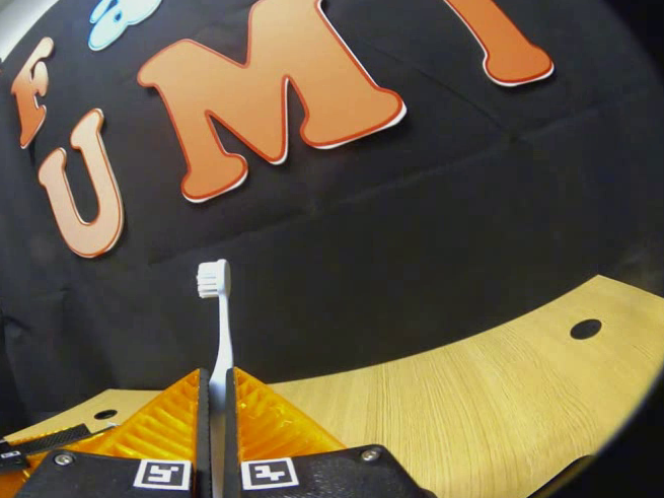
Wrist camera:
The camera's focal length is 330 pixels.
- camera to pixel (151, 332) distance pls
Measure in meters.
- ~0.594 meters
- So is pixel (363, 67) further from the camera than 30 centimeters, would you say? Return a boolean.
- true
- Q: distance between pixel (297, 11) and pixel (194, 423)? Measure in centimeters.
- ~58.5 centimeters
